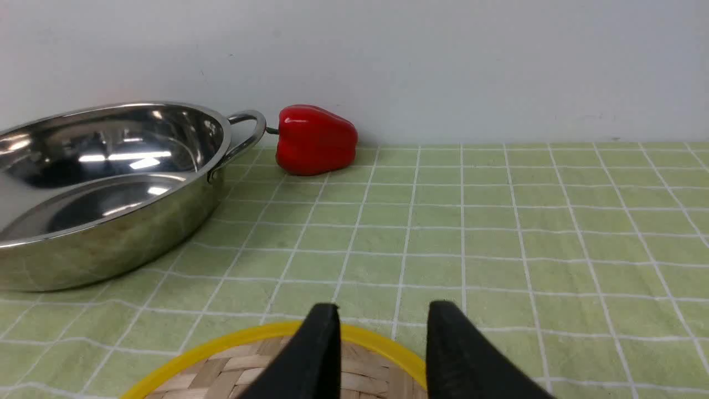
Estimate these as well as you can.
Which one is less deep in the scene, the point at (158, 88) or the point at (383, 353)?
point at (383, 353)
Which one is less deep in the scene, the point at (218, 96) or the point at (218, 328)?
point at (218, 328)
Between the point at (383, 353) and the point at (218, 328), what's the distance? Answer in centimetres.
12.4
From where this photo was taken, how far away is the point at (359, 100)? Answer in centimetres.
55.5
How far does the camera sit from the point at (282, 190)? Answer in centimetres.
50.9
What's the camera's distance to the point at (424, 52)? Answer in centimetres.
51.2
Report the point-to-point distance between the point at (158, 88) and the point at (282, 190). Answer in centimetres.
21.0
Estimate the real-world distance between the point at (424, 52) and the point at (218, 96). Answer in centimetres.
23.9
